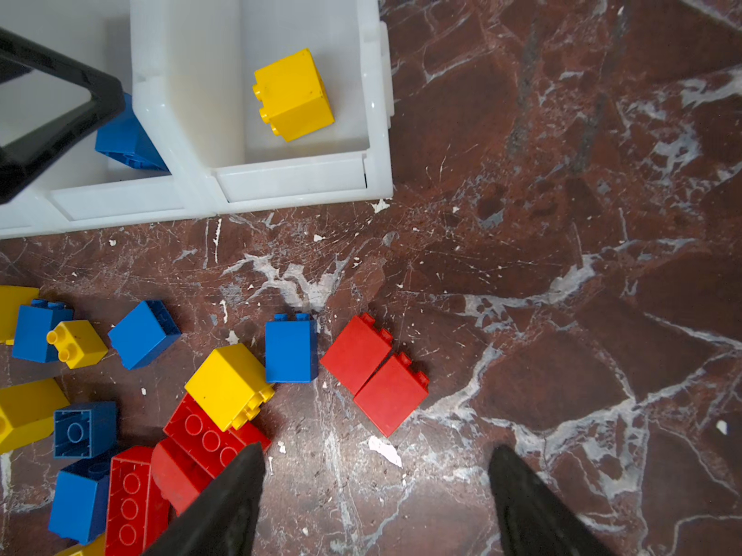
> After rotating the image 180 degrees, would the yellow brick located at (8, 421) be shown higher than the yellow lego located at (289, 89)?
Yes
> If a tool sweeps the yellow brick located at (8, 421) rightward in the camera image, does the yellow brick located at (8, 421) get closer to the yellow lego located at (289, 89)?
Yes
